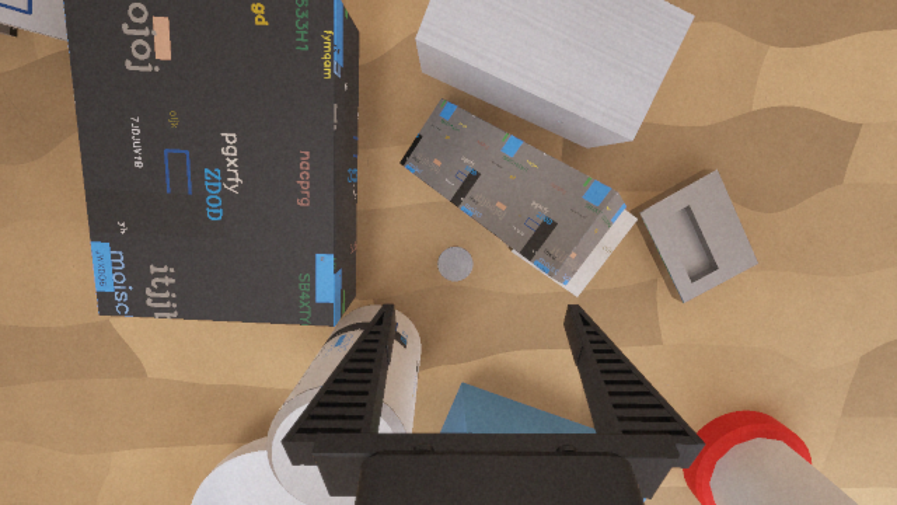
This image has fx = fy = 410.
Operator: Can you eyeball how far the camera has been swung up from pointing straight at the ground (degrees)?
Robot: 11
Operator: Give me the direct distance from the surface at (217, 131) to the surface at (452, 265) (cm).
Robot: 16.4
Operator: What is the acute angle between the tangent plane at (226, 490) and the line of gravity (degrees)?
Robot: 40
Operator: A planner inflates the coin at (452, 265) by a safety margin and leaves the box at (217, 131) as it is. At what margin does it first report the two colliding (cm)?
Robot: 5.8
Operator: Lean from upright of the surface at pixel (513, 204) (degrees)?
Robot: 48
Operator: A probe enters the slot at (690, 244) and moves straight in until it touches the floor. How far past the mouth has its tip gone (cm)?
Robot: 0.8
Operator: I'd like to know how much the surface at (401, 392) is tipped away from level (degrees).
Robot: 90
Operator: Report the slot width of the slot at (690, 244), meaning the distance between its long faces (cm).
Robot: 2.1
